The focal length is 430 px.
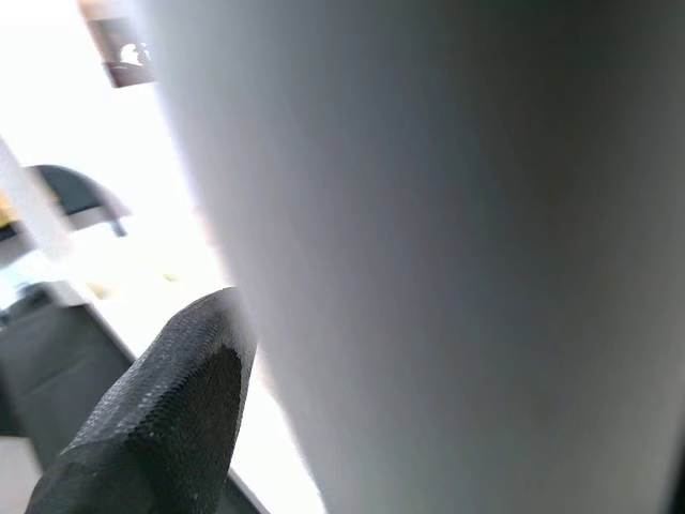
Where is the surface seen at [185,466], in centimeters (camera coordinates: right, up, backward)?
(-2.2, -3.0, -6.1)

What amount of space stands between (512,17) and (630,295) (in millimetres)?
44

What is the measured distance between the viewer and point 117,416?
5.9 cm

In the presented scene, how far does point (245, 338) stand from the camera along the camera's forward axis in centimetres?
7.7

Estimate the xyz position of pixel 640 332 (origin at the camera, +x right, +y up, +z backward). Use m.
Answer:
(0.046, -0.012, -0.066)

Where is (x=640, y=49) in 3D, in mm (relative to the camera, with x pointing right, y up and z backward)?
(36, 25, -52)

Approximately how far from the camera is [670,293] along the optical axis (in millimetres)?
64

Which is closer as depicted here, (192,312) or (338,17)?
(338,17)

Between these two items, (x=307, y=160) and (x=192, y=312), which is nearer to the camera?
(x=307, y=160)

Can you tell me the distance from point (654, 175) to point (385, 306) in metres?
0.042

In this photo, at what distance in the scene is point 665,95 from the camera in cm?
5.9

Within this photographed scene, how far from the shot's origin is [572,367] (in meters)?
0.066

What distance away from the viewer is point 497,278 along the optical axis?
0.181 ft

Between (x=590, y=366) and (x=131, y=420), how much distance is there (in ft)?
0.221

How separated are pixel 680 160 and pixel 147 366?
84mm

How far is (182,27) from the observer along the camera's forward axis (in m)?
0.064

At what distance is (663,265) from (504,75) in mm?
40

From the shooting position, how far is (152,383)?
2.38 inches

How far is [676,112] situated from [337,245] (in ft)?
0.173

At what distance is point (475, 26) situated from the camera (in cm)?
4.7
